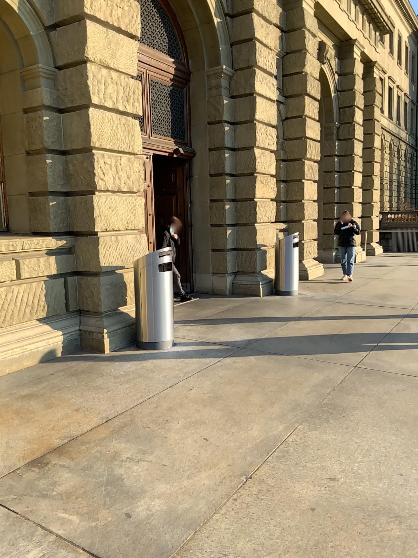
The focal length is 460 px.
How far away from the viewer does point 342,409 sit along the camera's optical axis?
389 centimetres

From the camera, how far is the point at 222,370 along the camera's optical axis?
4.92 m

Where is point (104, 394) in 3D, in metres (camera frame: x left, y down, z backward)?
(0.96, 1.13, -4.29)

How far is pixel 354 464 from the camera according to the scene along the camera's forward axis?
306 centimetres

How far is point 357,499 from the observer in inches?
106

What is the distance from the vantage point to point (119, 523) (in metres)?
2.54

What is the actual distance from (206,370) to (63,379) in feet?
4.83

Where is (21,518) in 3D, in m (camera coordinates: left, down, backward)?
(1.05, 1.38, -2.60)

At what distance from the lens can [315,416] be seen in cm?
379

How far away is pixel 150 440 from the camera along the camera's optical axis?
11.3ft

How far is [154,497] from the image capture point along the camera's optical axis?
2764 millimetres

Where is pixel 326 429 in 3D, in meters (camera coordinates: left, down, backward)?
(-0.91, 1.20, -3.55)

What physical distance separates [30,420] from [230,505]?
6.18 ft

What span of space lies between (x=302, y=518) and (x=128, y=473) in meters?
1.14

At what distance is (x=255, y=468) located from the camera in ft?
9.96
